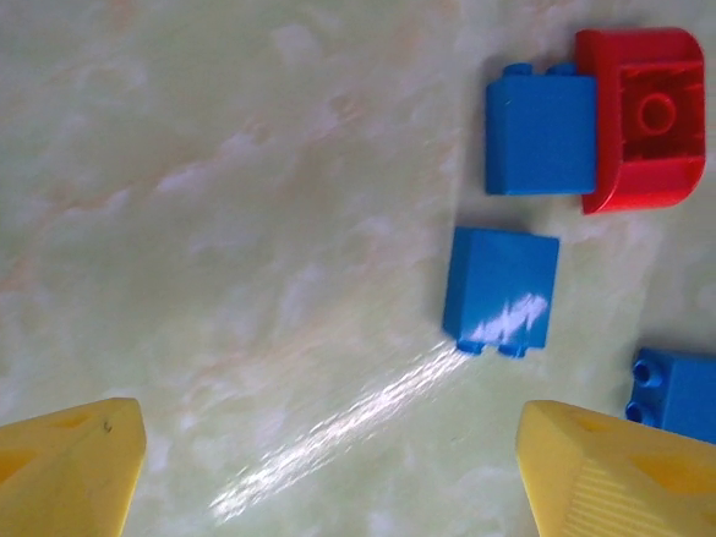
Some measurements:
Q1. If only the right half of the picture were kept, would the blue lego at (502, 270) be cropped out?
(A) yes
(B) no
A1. B

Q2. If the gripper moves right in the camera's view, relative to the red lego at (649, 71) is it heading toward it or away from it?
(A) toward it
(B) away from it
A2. A

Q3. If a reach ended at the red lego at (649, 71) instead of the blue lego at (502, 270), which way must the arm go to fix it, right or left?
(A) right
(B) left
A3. B

